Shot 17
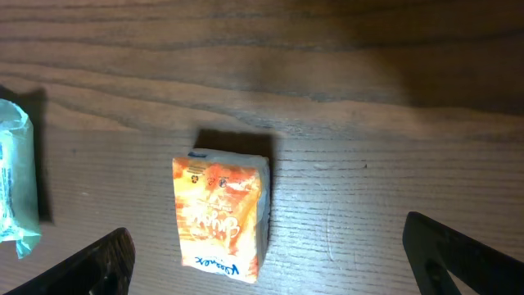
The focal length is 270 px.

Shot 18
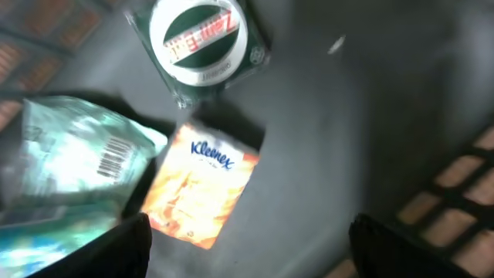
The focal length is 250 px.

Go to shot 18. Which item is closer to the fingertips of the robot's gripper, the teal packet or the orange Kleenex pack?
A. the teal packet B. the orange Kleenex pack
B.

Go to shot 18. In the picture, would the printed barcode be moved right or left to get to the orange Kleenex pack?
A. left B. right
B.

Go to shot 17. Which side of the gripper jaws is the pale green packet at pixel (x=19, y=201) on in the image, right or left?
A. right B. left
B.

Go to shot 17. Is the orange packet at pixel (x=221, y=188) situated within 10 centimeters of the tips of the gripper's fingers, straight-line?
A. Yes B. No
A.

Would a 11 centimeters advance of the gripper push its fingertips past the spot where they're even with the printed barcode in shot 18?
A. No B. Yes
B.

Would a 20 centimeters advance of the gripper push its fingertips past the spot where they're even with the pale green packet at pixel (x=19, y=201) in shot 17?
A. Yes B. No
A.

